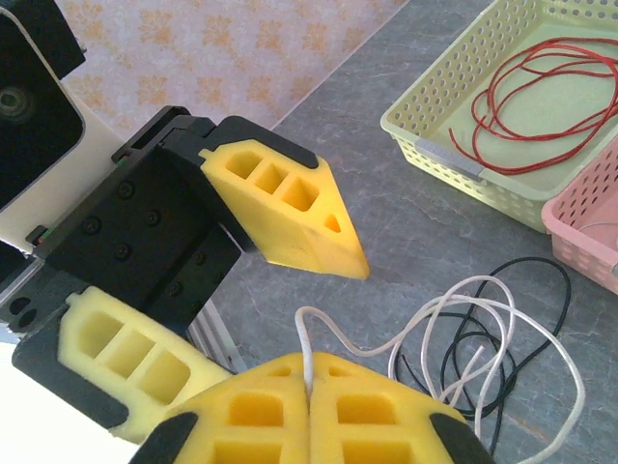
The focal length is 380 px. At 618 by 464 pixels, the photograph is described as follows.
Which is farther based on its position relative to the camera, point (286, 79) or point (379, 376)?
point (286, 79)

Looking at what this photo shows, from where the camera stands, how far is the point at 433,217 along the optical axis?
1.442 ft

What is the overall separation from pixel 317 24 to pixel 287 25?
0.062 metres

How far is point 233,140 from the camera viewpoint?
0.132 metres

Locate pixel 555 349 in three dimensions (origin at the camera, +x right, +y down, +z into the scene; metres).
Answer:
(0.210, 0.104, 0.323)

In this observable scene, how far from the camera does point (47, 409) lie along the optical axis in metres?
0.529

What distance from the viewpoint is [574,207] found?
1.071 feet

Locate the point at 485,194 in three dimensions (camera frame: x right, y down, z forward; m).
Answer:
(0.181, -0.036, 0.394)

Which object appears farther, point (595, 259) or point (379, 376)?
point (595, 259)

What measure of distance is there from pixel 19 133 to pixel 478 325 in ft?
1.210

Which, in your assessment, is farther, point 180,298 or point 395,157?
point 395,157

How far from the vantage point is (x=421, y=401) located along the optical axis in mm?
67

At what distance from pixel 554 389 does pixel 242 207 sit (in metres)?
0.318

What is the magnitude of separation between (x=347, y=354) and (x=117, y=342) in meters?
0.337

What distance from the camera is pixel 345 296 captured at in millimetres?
442

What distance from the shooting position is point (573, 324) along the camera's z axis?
326 mm

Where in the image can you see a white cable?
(463, 309)

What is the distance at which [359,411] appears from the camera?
0.072m
